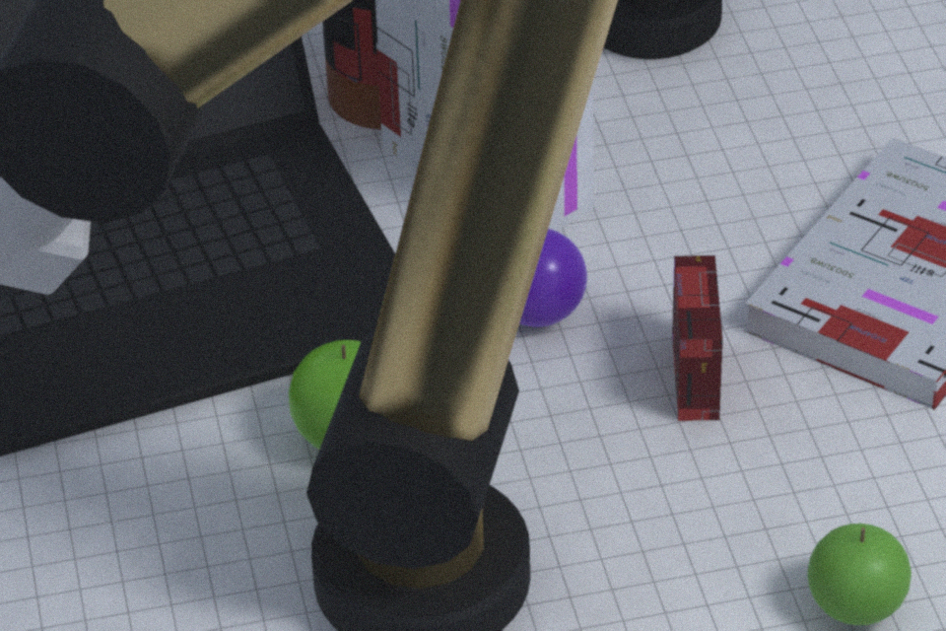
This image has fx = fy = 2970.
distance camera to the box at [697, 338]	6.1 feet
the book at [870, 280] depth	6.4 feet
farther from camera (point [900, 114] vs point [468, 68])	Point [900, 114]
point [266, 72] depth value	6.9 feet
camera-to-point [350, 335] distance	6.4 feet
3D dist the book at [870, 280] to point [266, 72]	1.5 feet
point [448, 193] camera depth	5.1 feet
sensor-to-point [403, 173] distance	6.9 feet
